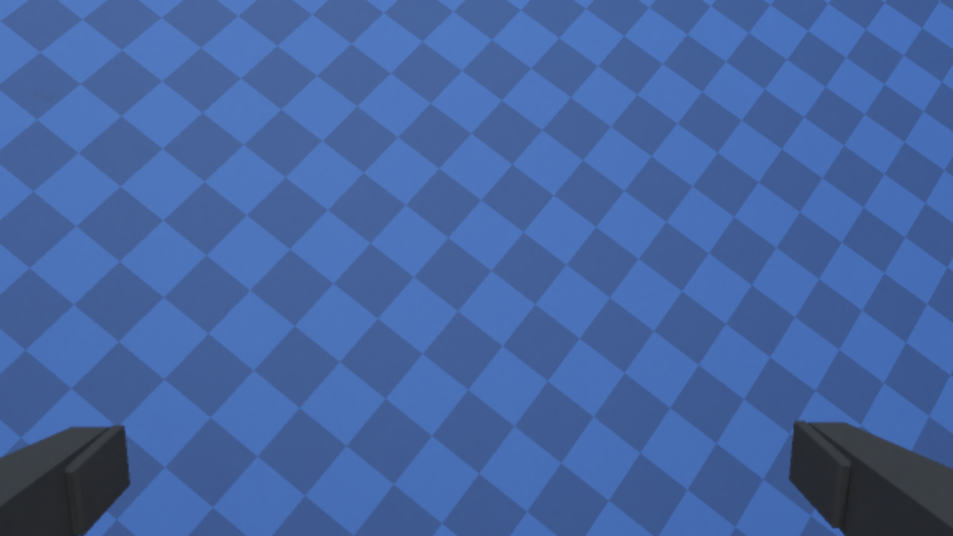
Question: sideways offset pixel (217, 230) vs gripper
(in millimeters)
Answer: 62 mm to the left.

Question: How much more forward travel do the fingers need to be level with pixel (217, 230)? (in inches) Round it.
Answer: 3 in.

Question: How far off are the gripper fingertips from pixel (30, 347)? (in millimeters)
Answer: 118 mm.

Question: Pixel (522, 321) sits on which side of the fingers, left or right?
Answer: Right.

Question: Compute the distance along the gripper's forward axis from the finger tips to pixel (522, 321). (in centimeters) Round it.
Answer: 8 cm.

